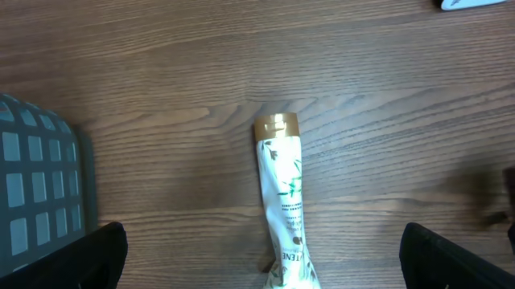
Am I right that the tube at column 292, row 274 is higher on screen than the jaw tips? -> No.
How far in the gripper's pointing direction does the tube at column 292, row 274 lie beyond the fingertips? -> That'd be 100 mm.
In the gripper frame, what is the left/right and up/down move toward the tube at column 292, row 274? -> You'd move 33 mm to the right and 150 mm down.
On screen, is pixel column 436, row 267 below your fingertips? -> Yes.
